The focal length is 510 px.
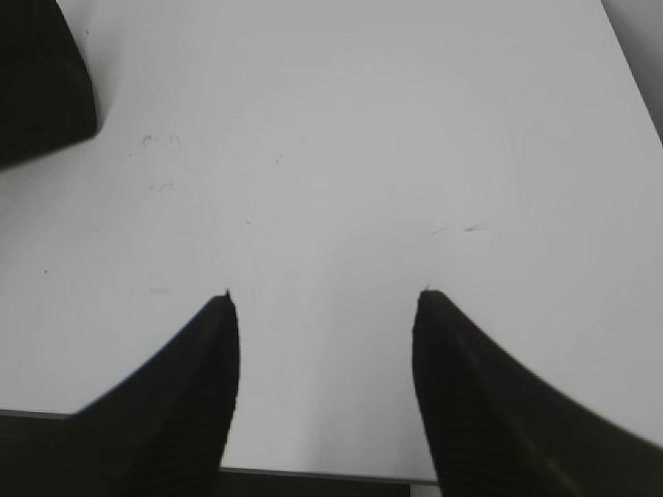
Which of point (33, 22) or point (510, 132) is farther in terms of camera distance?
point (510, 132)

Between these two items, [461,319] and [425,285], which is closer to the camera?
[461,319]

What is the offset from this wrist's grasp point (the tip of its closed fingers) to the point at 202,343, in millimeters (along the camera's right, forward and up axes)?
(-23, -28, 5)

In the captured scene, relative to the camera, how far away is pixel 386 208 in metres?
0.411

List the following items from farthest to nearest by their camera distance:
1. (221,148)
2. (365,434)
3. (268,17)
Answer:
(268,17), (221,148), (365,434)

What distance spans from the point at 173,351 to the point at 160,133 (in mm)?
402

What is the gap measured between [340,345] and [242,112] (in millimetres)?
245

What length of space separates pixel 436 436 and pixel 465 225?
12.33 inches

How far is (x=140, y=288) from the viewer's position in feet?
1.208

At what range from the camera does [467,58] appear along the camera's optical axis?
1.717ft

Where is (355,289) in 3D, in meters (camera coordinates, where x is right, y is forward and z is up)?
(0.016, 0.370, -0.044)

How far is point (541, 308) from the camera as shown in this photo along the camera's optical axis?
36.2 centimetres

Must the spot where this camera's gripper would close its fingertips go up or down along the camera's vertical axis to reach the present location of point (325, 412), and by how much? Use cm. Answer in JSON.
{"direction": "down", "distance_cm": 8.9}

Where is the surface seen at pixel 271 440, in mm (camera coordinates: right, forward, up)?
(-38, 310, -128)

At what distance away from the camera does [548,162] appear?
44.2 cm

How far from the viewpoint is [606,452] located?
6.3cm

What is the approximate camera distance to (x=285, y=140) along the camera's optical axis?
45.4cm

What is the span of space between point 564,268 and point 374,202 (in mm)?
151

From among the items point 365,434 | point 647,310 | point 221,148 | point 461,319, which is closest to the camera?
point 461,319

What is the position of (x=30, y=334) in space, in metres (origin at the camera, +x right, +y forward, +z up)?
(-0.205, 0.347, -0.071)

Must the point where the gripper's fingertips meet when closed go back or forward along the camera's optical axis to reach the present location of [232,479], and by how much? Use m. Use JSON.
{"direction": "forward", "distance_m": 0.179}

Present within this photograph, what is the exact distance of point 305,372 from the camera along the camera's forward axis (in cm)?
33.4

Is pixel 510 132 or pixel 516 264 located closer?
pixel 516 264

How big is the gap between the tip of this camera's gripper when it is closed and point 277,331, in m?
0.237

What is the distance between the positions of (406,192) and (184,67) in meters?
0.261

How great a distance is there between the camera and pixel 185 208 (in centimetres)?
40.9

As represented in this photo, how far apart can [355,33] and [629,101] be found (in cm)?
27.8
